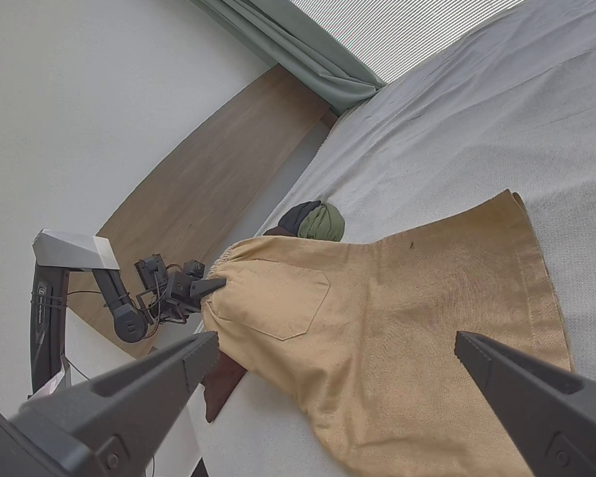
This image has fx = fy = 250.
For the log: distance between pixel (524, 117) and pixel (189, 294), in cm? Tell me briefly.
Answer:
Straight-line distance, pixel (524, 117) to pixel (189, 294): 56 centimeters.
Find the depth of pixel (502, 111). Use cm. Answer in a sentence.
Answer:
The depth of pixel (502, 111) is 28 centimeters.
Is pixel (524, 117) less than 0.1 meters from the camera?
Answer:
nope
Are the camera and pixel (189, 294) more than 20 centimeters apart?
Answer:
yep
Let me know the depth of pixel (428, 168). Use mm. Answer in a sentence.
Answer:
The z-distance from the camera to pixel (428, 168) is 374 millimeters.
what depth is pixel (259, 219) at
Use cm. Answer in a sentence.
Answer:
Seen from the camera, pixel (259, 219) lies at a depth of 109 centimeters.
